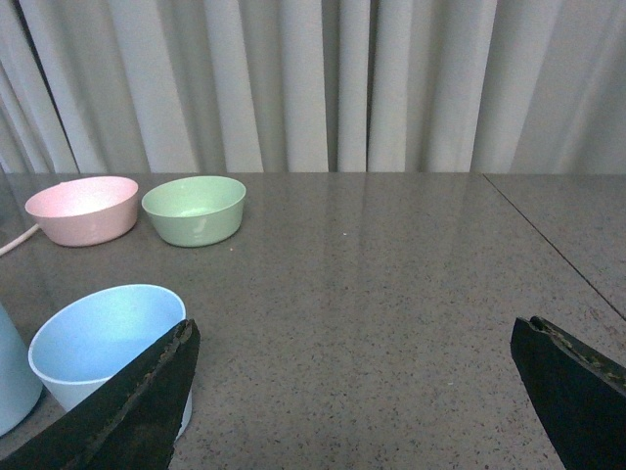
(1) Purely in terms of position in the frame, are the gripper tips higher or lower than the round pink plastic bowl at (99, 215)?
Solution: Lower
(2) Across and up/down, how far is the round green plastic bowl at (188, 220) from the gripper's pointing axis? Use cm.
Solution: Left by 13.7 cm, then down by 11.3 cm
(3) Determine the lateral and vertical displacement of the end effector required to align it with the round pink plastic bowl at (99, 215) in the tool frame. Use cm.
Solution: Left by 23.8 cm, then down by 11.6 cm
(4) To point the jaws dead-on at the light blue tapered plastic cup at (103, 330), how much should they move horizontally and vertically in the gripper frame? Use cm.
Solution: Left by 13.7 cm, then down by 9.7 cm
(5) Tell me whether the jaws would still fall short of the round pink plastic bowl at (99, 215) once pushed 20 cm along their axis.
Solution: Yep
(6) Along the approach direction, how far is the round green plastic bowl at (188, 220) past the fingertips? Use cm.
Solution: 27.8 cm
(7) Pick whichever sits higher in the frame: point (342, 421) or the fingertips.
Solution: The fingertips
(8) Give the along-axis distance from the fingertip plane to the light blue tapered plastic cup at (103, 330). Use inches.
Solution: 4.0 in
